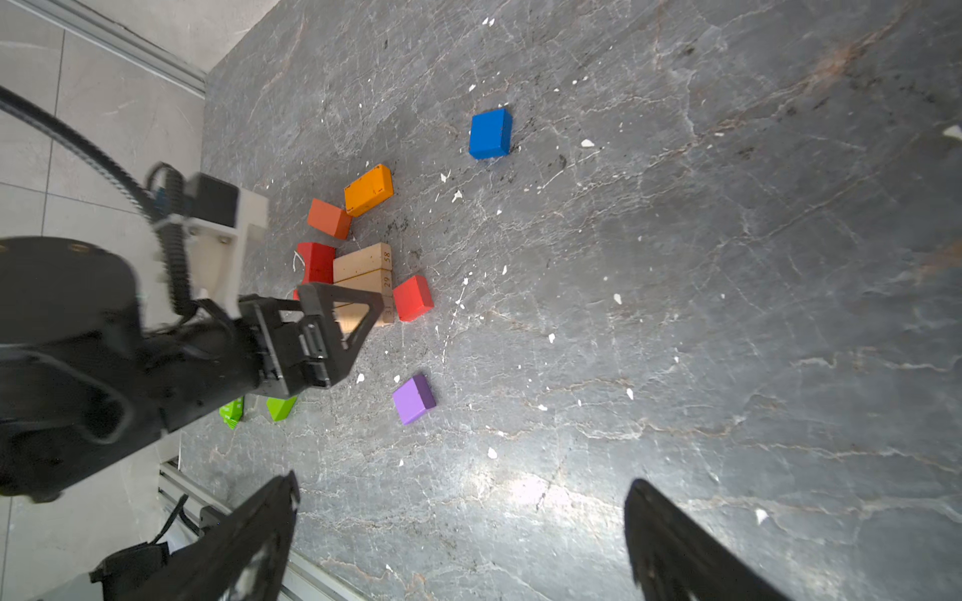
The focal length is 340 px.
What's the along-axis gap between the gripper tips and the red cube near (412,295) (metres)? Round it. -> roughly 0.21 metres
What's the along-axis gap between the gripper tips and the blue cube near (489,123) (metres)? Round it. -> roughly 0.24 metres
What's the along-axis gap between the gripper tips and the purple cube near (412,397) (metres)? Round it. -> roughly 0.16 metres
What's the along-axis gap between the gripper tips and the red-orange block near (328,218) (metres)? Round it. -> roughly 0.32 metres
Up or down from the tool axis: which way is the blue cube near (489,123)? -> up
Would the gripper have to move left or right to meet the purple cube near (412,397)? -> left
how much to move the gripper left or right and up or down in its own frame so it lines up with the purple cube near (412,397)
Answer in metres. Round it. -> 0.04 metres to the left, 0.11 metres down
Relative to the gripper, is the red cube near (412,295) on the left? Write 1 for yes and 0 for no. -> 1
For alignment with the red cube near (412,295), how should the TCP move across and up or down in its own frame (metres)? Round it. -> 0.04 metres to the left, 0.04 metres down
